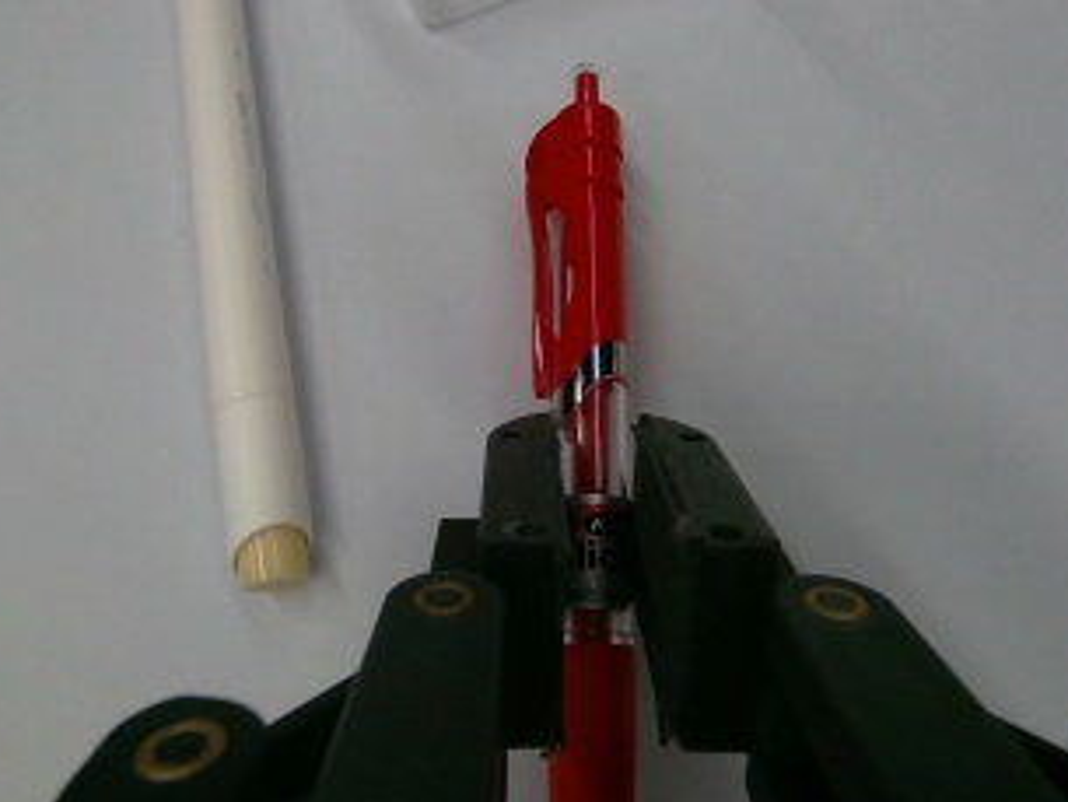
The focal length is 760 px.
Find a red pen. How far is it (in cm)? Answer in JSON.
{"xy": [576, 145], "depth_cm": 10.1}
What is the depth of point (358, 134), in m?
0.143
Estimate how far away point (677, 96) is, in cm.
14.2
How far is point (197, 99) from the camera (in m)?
0.137
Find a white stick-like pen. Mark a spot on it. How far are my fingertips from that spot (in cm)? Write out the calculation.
Where the fingertips would meet: at (576, 478), depth ~ 11.2 cm
White stick-like pen: at (264, 471), depth ~ 11.4 cm
Ahead = object depth - fingertip depth = 11.4 - 11.2 = 0.2 cm
Right of the fingertips ~ -4.7 cm
Down from the fingertips ~ -0.1 cm
Total distance = sqrt(ahead**2 + right**2 + down**2) = sqrt(0.2**2 + (-4.7)**2 + (-0.1)**2) = 4.7 cm
